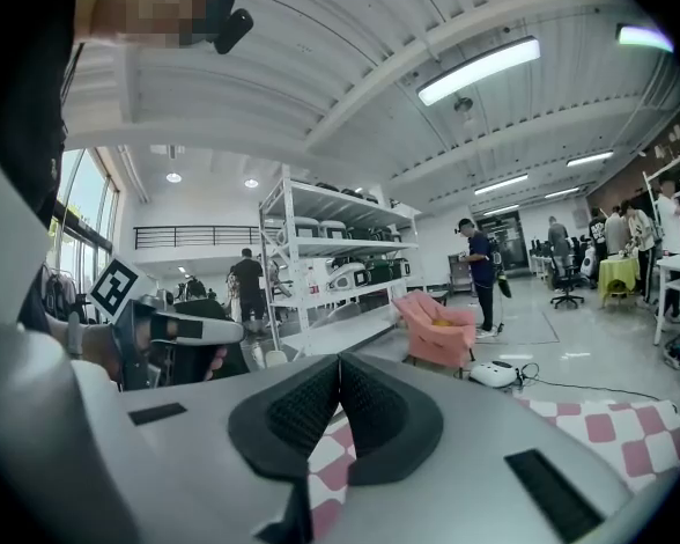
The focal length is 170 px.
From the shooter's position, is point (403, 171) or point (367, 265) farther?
point (403, 171)

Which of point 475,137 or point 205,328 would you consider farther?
point 475,137

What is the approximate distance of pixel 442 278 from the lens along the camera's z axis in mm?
5123

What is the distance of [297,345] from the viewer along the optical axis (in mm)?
1341

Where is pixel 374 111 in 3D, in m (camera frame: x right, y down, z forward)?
(0.393, -1.834, 1.552)

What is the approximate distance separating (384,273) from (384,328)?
0.60 m

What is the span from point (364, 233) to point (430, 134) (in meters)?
1.85

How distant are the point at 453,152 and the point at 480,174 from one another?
1.47m

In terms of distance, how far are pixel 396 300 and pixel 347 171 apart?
2.38 m

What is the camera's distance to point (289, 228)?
111.6 centimetres

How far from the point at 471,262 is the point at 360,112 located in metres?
2.40

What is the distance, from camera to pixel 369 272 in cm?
179.9

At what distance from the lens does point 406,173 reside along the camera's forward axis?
9.737ft

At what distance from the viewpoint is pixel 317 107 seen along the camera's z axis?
1.43 meters

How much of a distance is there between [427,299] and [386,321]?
22.39 inches

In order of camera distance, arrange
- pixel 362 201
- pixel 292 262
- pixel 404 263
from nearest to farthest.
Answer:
pixel 292 262 → pixel 362 201 → pixel 404 263

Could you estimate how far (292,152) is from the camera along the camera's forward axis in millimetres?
1946

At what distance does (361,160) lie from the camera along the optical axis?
2542mm

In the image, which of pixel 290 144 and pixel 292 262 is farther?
pixel 290 144

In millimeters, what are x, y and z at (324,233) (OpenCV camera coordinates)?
(-141, -351, 1548)

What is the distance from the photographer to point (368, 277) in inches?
70.93

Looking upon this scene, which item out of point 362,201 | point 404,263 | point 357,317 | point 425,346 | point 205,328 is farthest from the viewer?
point 404,263

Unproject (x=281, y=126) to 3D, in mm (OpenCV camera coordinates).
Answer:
(-686, -1700, 1629)
